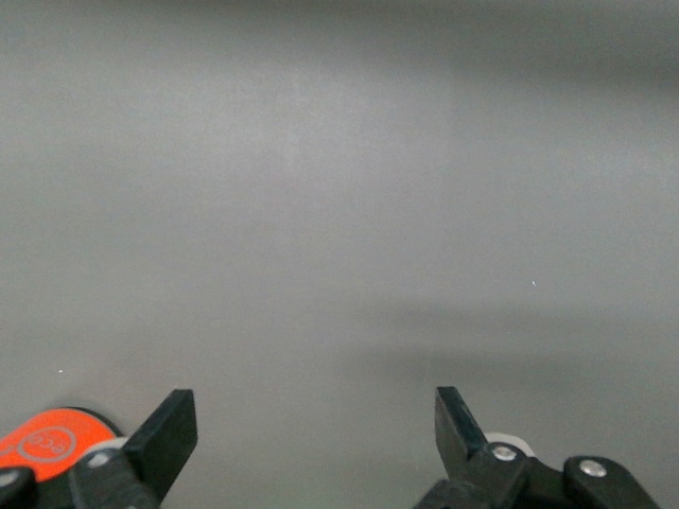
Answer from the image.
**Question:** What's the depth of the spot at pixel (168,308) in this frame?
**Answer:** roughly 611 mm

**Question:** Next, the distance between the spot at pixel (209,234) and the spot at pixel (168,308).
**Answer:** roughly 129 mm

**Question:** What depth would a depth sensor at the camera report for the spot at pixel (244,106)?
**Answer:** roughly 561 mm

**Question:** At what distance from the camera does the spot at pixel (588,376) appear?
**Answer:** roughly 585 mm

**Question:** what is distance between the spot at pixel (244,106) and the spot at pixel (105,50)
**Answer:** roughly 209 mm

**Question:** In three-dimensional space, how far apart are the spot at pixel (588,376) and the spot at pixel (389,302)?
**Answer:** roughly 304 mm

